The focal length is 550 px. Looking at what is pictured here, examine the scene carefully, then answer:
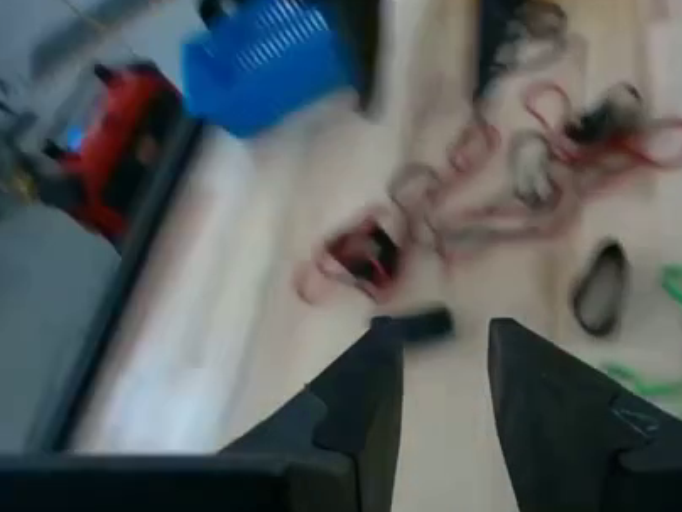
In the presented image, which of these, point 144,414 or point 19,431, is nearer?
point 144,414

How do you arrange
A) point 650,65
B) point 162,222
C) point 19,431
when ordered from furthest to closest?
point 19,431, point 162,222, point 650,65

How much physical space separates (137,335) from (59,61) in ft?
10.154

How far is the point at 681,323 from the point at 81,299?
6.403 feet

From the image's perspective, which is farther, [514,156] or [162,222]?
[162,222]

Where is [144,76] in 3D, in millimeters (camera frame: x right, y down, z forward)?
(-595, -547, 1719)

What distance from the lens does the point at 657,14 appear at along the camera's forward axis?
373 millimetres

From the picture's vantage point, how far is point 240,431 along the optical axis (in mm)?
368

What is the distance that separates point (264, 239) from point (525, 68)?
9.62 inches

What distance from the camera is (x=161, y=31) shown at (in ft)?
8.750

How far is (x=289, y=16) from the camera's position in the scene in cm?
53.6

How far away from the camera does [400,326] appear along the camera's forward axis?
1.083 feet

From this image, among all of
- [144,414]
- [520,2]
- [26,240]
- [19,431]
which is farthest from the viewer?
[26,240]

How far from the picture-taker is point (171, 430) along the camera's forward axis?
0.396m

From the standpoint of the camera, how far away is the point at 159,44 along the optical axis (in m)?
2.605

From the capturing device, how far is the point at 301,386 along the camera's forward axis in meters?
0.364

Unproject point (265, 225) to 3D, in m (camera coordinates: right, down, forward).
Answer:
(-0.060, -0.025, 0.453)

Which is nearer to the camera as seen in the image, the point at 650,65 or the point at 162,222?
the point at 650,65

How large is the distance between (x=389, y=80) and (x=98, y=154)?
135.0 cm

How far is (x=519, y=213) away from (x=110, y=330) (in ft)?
1.102

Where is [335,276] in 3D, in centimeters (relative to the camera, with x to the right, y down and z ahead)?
(-0.3, 1.4, 39.5)

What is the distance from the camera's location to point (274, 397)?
36.9 cm

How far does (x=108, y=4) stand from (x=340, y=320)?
3345mm
